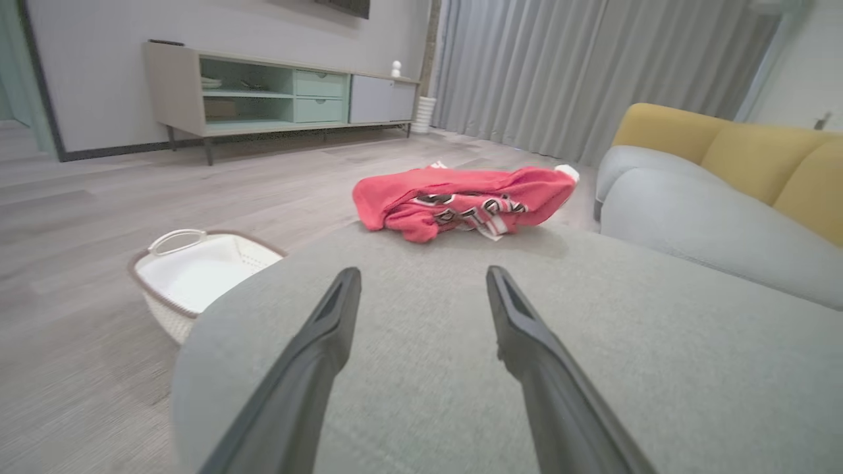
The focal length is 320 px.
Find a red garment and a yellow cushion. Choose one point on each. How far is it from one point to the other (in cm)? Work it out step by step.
Red garment: at (423, 201), depth ≈ 37.7 cm
Yellow cushion: at (756, 153), depth ≈ 155.3 cm
Gap across the image ≈ 175.4 cm
Depth gap = 155.3 - 37.7 = 117.6 cm
Distance = √(gap across the image² + depth gap²) = √(175.4² + 117.6²) = 211.2 cm
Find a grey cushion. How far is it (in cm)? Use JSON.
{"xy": [683, 216], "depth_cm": 75.9}
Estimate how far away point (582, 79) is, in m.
3.187
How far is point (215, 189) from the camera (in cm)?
131.4
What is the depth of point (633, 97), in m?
3.052
